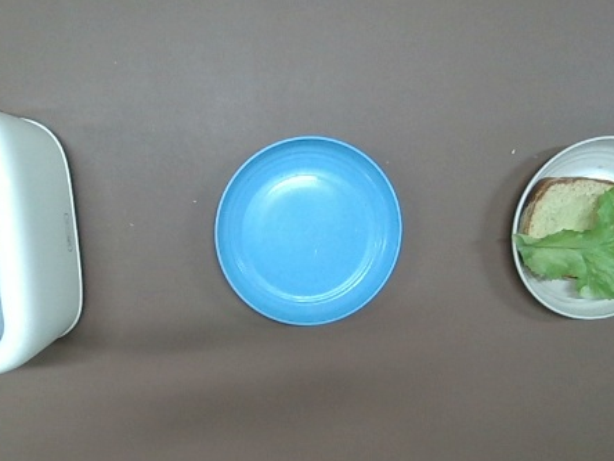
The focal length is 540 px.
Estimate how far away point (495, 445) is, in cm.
64.9
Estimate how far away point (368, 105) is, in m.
0.568
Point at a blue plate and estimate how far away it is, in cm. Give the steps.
Position in the image: (307, 230)
Opposite edges: (308, 137), (308, 324)
Apparent span = 324 − 137 = 187 px
Real span ≈ 19.8 cm
Depth = focal length × real span / apparent span = 540 × 19.8 / 187 = 57.2 cm
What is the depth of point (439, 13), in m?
0.552
